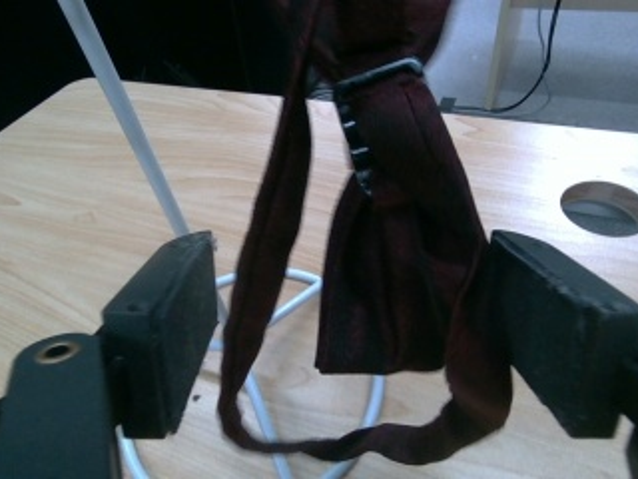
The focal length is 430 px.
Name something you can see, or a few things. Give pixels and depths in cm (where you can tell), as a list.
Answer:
- thin white pole [128, 130]: 12.6 cm
- black clip [357, 138]
- strap [262, 262]
- dark red bow tie [393, 262]

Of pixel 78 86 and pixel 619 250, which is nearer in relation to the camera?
pixel 619 250

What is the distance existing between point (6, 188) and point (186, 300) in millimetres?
395

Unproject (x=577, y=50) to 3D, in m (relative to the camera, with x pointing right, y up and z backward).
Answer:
(0.944, 0.690, -1.579)

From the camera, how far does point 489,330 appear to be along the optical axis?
9.1 cm

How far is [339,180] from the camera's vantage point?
32.0 centimetres

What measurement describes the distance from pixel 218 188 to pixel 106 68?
22.1cm

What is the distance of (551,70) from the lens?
1.52m

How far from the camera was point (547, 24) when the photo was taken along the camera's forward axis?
1545mm

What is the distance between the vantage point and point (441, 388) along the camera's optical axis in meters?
0.21

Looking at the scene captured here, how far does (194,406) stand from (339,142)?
0.23m

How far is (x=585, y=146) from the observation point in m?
0.31

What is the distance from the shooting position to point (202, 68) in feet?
4.79

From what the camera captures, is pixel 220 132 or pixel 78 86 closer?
pixel 220 132

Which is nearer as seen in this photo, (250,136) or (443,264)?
(443,264)

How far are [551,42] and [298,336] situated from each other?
1.72 metres

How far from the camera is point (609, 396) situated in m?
0.07

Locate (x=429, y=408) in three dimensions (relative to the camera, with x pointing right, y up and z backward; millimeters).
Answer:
(52, -79, -203)
